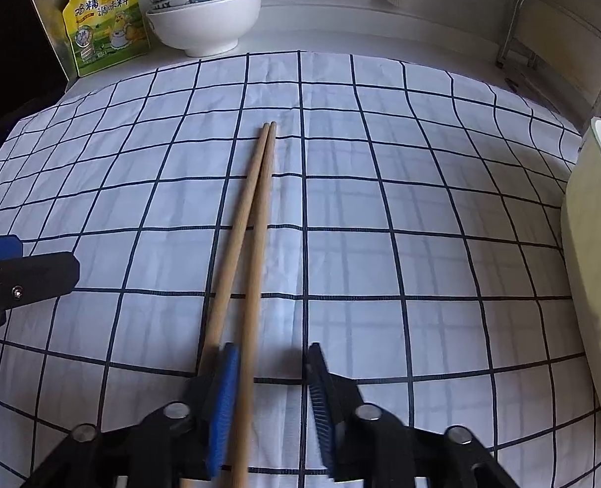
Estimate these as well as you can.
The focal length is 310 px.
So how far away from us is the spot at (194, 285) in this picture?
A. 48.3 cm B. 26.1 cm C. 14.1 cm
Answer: C. 14.1 cm
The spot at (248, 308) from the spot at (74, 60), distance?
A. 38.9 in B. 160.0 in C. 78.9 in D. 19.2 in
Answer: D. 19.2 in
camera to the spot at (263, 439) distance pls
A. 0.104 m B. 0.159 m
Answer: A. 0.104 m
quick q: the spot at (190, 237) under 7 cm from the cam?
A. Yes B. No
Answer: B. No
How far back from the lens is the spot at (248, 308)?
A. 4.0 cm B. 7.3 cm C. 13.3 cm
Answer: C. 13.3 cm
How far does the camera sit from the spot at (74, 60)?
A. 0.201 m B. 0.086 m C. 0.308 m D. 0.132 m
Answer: C. 0.308 m
